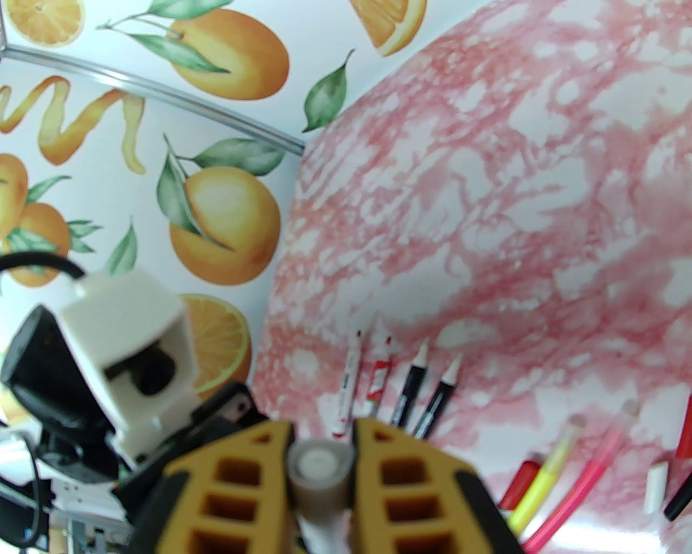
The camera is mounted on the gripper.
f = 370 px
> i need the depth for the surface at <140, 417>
107 millimetres
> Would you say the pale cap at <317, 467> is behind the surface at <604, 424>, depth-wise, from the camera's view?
No
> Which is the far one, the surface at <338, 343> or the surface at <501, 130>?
The surface at <338, 343>
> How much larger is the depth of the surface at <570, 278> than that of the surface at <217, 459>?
150 millimetres
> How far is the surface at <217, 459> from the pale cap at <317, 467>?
22 millimetres
